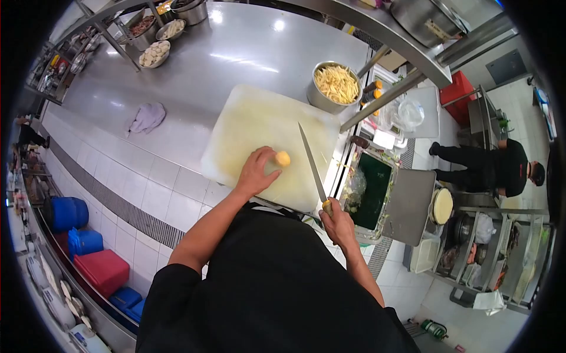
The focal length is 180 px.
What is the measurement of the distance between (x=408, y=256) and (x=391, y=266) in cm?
23.6

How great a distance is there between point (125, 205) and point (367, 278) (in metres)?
1.956

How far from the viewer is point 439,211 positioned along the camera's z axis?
128.2 centimetres

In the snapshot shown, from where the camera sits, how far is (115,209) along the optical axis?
1224mm

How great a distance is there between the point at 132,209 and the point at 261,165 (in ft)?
5.360

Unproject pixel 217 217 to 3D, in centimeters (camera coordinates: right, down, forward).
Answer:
(-15.8, 8.3, 40.7)

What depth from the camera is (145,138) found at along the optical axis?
0.539 meters

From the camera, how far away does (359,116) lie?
481 millimetres

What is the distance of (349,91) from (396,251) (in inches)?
69.59

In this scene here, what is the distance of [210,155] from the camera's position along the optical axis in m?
0.540

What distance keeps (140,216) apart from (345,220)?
5.829 ft

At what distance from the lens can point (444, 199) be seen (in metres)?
1.269

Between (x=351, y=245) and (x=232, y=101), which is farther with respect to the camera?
(x=232, y=101)

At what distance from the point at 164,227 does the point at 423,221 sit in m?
1.984

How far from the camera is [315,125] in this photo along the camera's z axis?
57.1 cm

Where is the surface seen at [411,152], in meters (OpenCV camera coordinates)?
(1.461, -0.344, 1.692)

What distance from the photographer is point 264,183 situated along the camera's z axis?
0.497m

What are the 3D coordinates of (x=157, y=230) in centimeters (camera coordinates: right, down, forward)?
(-120.9, 45.9, 137.5)

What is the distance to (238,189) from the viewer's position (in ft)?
1.591
